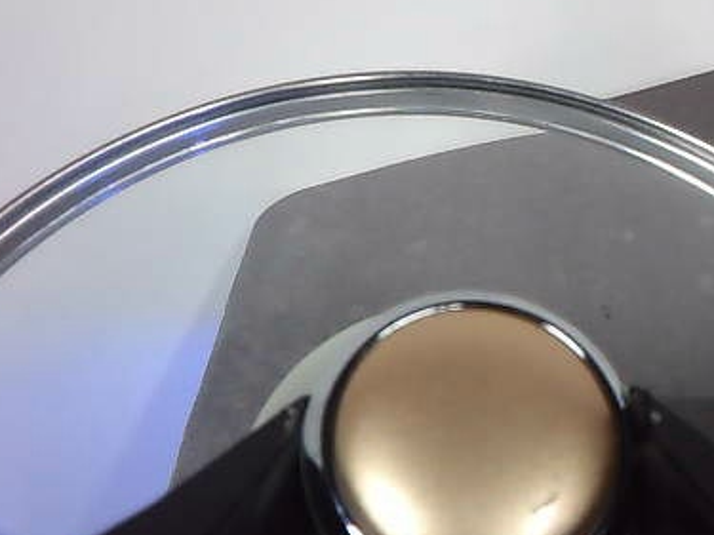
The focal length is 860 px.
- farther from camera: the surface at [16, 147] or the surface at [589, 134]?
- the surface at [16, 147]
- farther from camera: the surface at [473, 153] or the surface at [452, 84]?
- the surface at [473, 153]
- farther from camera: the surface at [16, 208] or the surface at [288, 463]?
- the surface at [16, 208]
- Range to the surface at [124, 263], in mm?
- 931 millimetres
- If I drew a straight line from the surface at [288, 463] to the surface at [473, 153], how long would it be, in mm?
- 787 millimetres
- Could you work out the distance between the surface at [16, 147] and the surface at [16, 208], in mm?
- 778 millimetres
